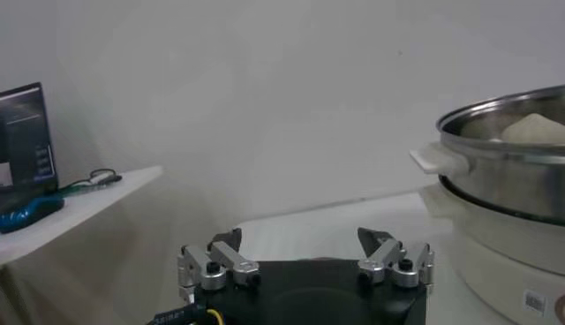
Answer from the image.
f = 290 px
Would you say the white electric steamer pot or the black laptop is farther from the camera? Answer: The black laptop.
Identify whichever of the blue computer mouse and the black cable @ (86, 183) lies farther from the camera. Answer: The black cable.
